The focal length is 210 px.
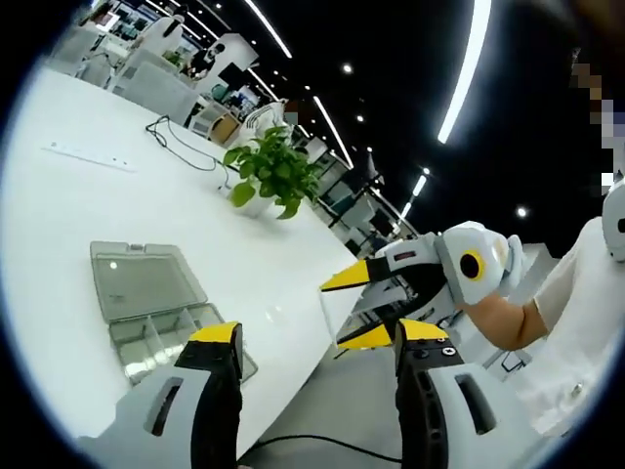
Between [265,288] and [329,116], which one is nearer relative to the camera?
[265,288]

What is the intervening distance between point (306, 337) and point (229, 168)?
0.839 metres

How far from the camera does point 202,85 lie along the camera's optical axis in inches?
112.15

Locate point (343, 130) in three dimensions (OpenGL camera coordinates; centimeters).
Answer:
(68.8, 273.7, -496.1)

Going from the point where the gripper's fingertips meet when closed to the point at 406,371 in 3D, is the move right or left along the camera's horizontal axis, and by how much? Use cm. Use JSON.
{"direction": "right", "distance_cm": 3.5}

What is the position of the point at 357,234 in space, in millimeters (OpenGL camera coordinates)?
(1059, -13, -5313)

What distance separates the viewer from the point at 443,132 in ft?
7.133

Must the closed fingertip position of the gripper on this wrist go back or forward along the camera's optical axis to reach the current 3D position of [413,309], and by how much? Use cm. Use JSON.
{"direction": "forward", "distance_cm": 5.5}

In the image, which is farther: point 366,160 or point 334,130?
point 334,130

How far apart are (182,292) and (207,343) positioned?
0.713 ft

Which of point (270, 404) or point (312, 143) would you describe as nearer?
point (270, 404)

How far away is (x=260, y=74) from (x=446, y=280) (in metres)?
6.272

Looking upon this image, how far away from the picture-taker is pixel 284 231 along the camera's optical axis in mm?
870

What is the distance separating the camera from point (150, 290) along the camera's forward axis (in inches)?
7.59

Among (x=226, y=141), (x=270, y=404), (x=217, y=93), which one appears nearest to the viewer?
(x=270, y=404)

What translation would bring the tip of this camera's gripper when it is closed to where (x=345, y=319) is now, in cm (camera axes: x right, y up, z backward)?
(9.1, -23.5, -53.5)

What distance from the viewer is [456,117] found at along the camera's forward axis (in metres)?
1.775

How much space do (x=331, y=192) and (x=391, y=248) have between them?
5.249 m

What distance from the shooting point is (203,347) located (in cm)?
7.0

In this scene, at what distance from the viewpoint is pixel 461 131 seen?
222.9cm

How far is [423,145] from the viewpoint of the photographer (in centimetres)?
331.0

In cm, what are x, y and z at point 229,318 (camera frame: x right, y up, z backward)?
(-14.9, -14.2, -30.3)

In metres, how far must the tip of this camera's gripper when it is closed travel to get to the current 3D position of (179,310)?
0.196

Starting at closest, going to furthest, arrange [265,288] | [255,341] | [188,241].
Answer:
[255,341] < [188,241] < [265,288]

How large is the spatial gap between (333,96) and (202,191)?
4.715 meters

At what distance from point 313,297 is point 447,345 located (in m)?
0.558

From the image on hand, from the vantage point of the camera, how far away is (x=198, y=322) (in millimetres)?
238
